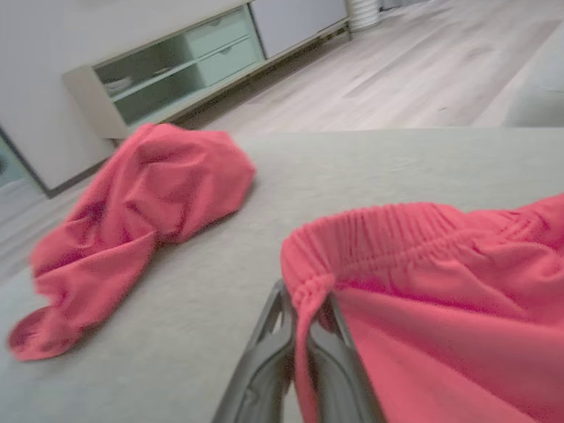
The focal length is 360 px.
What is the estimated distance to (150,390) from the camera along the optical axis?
181 mm

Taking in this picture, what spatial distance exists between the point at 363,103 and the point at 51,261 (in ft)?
5.04

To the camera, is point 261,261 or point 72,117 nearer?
point 261,261

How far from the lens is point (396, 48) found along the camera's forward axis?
89.89 inches

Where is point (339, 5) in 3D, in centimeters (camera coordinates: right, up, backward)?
(42.3, 148.1, -276.3)

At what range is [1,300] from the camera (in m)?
0.35

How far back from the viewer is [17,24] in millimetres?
1777

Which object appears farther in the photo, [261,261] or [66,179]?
[66,179]

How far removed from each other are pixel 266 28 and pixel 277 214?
7.675 feet

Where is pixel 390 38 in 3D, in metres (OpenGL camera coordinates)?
(0.745, 1.178, -2.571)

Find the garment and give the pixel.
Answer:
[520,296]

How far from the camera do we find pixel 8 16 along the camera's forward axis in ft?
5.74

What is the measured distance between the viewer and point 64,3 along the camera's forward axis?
1901 millimetres

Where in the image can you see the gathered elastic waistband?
[384,231]

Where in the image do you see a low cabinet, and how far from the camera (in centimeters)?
(195, 50), 206.0 centimeters

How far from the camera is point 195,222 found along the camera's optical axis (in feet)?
0.96

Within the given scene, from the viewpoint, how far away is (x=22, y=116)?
6.005ft

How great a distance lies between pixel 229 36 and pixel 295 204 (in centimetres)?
215.8

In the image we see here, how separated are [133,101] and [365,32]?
2026 mm

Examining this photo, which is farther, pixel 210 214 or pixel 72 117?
pixel 72 117
